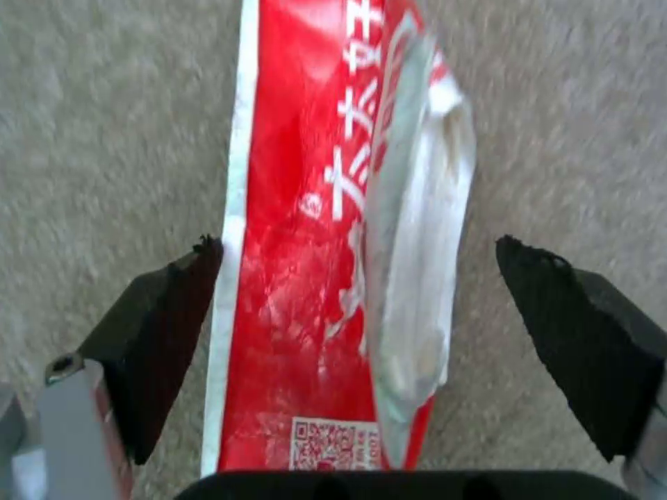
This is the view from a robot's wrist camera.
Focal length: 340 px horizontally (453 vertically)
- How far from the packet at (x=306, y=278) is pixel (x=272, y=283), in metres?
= 0.013
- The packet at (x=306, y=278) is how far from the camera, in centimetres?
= 12.5
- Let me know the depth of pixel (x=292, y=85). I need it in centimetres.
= 12.8
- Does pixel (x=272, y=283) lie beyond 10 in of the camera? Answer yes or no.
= No.
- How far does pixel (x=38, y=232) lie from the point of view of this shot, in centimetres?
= 12.6
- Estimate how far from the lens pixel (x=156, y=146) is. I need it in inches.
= 5.2
